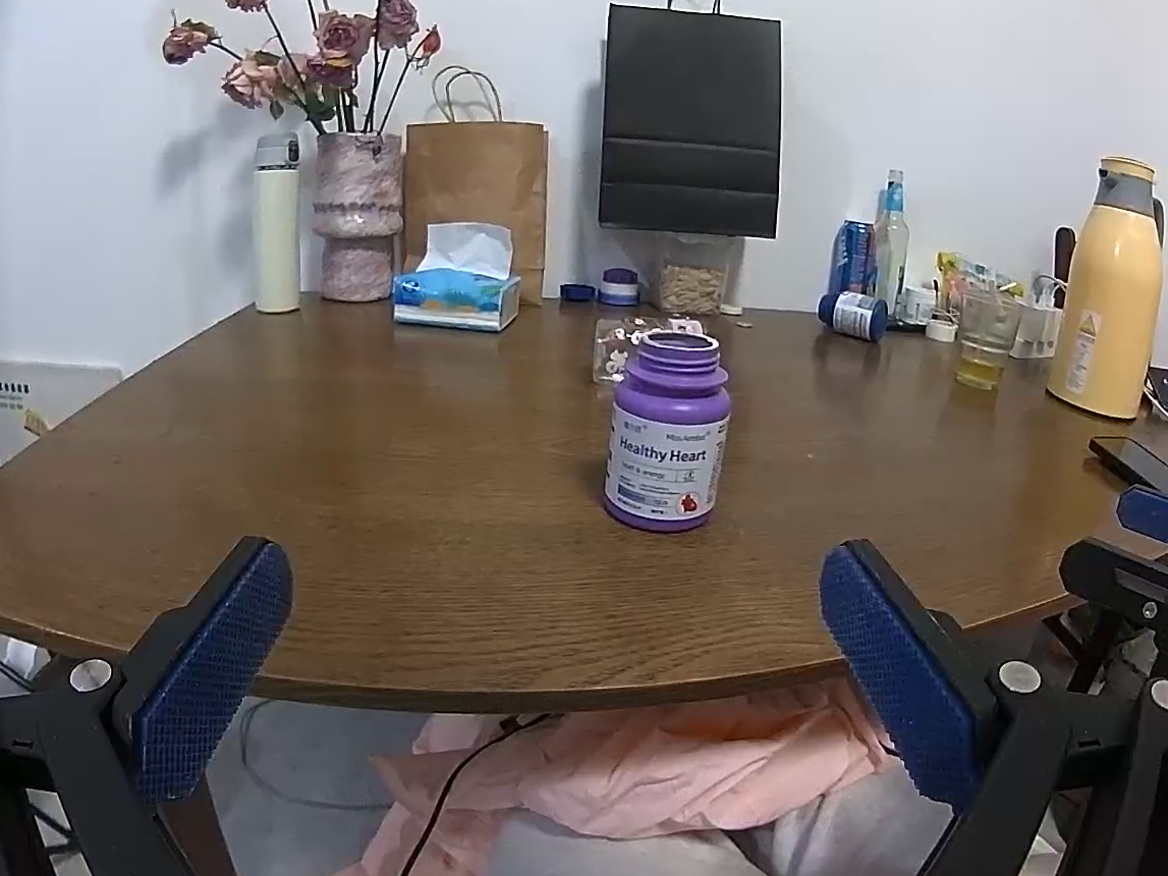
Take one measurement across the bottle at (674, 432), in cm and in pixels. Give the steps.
True size ≈ 6.0 cm
Opposite edges: (611, 425), (726, 438)
Size in the image = sqrt((726 - 611)^2 + (438 - 425)^2) = 116 px
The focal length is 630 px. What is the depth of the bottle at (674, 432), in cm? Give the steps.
Depth = focal length * true size / size in the image = 630 * 6.0 / 116 = 32.6 cm
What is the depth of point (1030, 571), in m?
0.268
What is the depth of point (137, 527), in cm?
27.6
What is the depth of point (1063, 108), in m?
0.941
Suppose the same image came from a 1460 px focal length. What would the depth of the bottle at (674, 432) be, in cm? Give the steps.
Depth = focal length * true size / size in the image = 1460 * 6.0 / 116 = 75.5 cm
